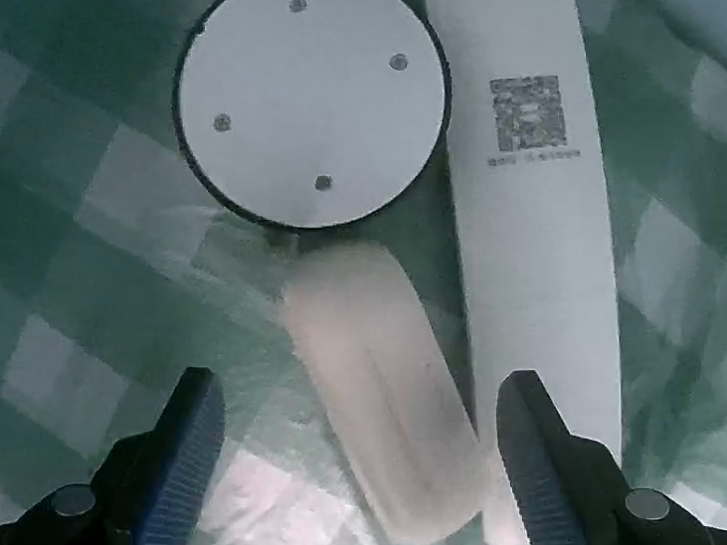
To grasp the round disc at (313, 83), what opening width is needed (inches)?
About 2.3 inches.
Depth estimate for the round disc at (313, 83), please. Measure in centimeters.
About 12.8 centimeters.
